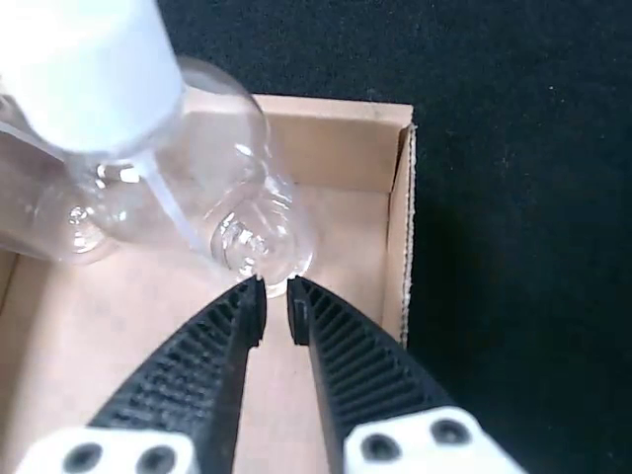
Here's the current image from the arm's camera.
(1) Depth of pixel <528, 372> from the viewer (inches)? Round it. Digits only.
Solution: 6
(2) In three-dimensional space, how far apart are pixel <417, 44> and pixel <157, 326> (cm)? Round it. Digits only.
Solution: 16
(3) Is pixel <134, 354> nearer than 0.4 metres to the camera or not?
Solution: Yes.
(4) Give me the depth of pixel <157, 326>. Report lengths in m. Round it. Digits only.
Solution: 0.17
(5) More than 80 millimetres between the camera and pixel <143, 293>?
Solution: Yes.
